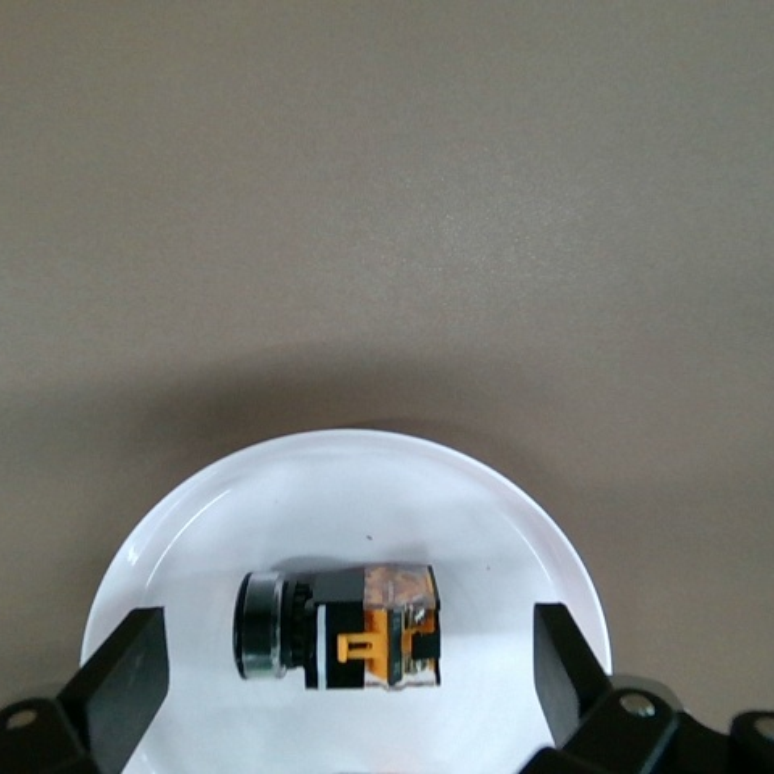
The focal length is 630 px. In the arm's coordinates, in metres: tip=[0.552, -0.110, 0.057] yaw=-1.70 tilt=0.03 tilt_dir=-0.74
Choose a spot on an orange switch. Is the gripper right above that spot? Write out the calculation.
Orange switch: pixel (339, 628)
Where the gripper would land: (355, 538)
Gap right in the picture ≈ -0.004 m
Gap up in the picture ≈ -0.020 m
Picture right, in the arm's axes = (cos(yaw), sin(yaw)) = (cos(-1.70), sin(-1.70)) = (-0.129, -0.992)
Picture up, in the arm's axes = (-sin(yaw), cos(yaw)) = (0.992, -0.129)
Move = gap right * picture right + gap up * picture up = -0.004 * (-0.129, -0.992) + (-0.020) * (0.992, -0.129) = (-0.019, 0.007) m
Target = tip + move = (0.552, -0.110) + (-0.019, 0.007) = (0.533, -0.103) m
Distance to move = sqrt((-0.019)^2 + 0.007^2) = 0.02025 m
Lined up (within 0.02 m)? 0.02025 >= 0.02, so no
